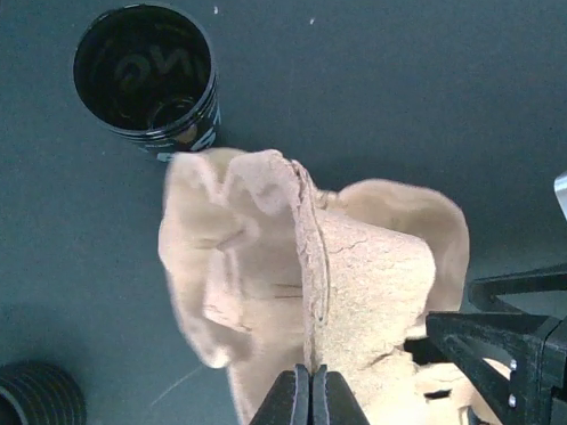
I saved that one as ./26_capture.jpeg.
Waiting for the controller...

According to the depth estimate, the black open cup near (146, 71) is 34.3 cm from the camera.
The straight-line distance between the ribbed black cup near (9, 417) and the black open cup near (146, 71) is 24.8 cm.
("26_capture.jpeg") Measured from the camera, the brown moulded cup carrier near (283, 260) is 14.1 cm away.
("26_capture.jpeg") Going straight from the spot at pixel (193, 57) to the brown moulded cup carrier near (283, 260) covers 23.3 cm.
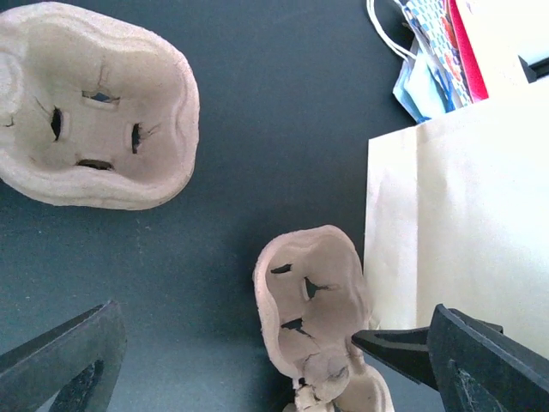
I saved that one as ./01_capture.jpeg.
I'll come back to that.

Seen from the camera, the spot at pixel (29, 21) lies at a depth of 16.8 cm.
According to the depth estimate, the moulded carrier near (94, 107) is 21.4 cm from the camera.
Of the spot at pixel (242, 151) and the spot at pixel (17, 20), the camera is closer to the spot at pixel (17, 20).
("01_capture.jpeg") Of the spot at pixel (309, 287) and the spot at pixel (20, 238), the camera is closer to the spot at pixel (20, 238).
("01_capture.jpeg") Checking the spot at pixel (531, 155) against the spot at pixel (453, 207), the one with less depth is the spot at pixel (531, 155).
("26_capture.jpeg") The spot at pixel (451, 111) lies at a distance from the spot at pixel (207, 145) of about 20.9 cm.
